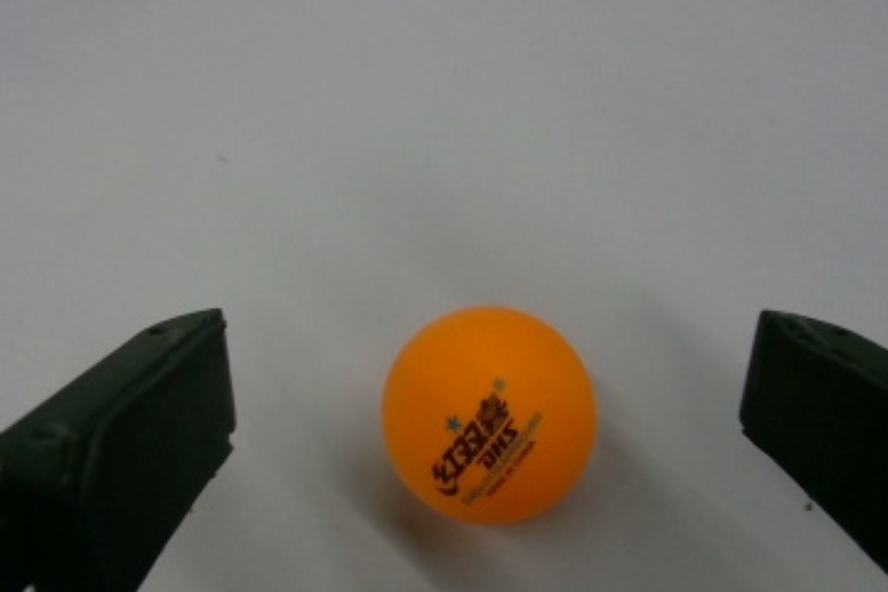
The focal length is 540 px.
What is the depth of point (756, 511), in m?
0.114
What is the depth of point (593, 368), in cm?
12.7
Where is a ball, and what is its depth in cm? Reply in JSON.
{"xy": [489, 415], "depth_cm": 8.2}
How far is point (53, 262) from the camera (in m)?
0.135
